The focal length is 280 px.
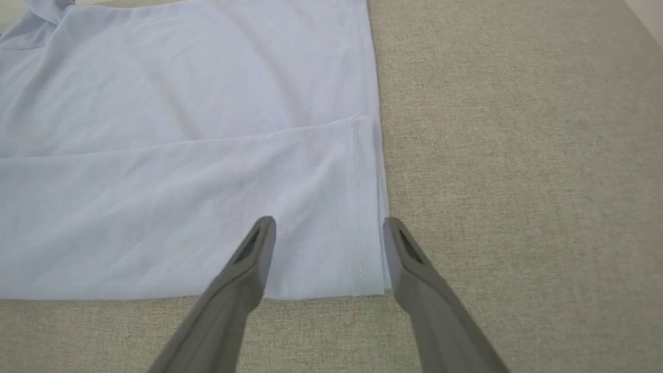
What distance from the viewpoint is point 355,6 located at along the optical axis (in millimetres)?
261

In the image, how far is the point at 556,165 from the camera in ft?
0.600

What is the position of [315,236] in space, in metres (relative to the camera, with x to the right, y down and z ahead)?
(-0.010, 0.031, 0.174)

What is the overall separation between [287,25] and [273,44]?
0.094 ft

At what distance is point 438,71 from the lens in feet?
0.721

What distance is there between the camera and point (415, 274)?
7.9 cm

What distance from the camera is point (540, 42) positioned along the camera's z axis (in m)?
0.229

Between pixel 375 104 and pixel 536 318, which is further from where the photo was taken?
pixel 375 104

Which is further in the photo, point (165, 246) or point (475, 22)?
point (475, 22)

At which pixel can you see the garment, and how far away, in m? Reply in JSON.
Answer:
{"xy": [164, 156], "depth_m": 0.203}

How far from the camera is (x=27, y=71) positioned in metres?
0.266

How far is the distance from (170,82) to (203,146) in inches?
3.15

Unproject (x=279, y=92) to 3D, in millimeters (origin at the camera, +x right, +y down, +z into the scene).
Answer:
(-41, -73, 220)

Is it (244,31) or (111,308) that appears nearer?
(111,308)

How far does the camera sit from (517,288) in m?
0.157

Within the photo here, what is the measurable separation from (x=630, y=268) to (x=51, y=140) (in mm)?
420

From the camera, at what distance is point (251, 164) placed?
0.196m

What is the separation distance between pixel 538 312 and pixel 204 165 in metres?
0.225
